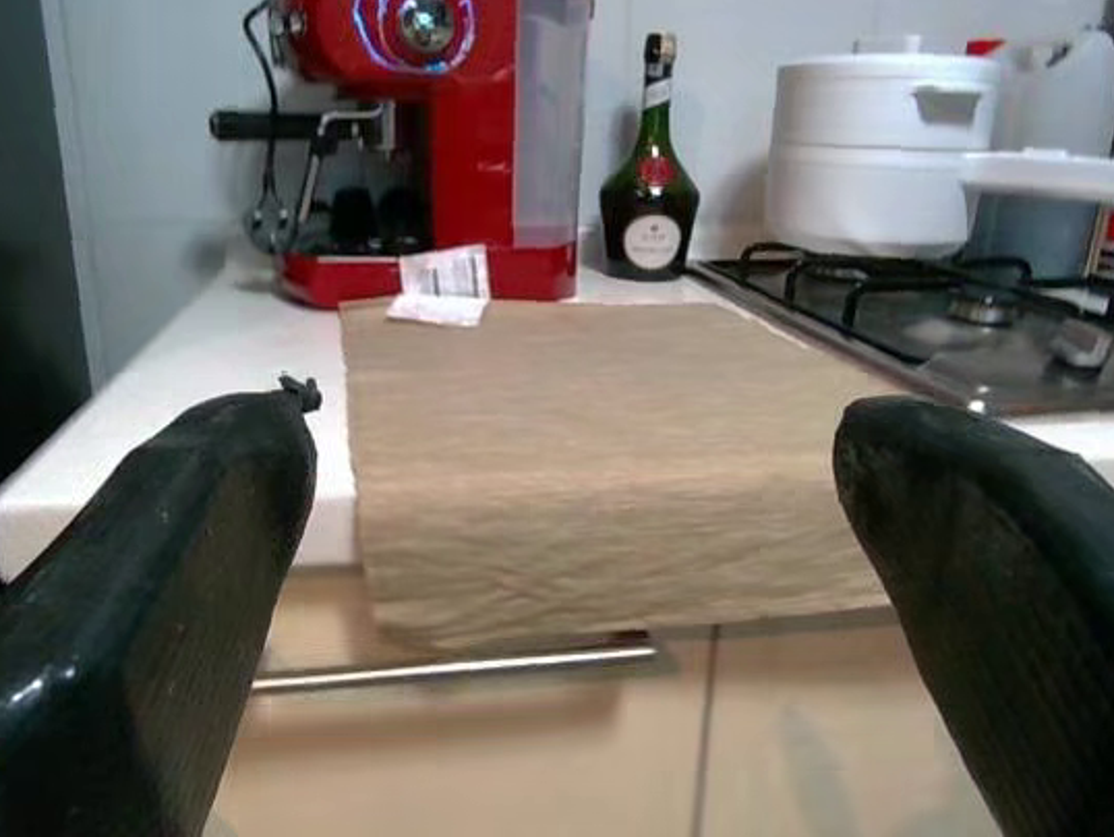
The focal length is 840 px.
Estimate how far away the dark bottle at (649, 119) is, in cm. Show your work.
True size ≈ 23.1 cm
Edges: (649, 34), (649, 274)
Size in the image = 274 - 34 = 240 px
Distance = focal length · true size / size in the image = 840 · 23.1 / 240 = 80.8 cm
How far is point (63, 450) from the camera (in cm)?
40.0
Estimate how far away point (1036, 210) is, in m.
0.811
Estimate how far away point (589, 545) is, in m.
0.376
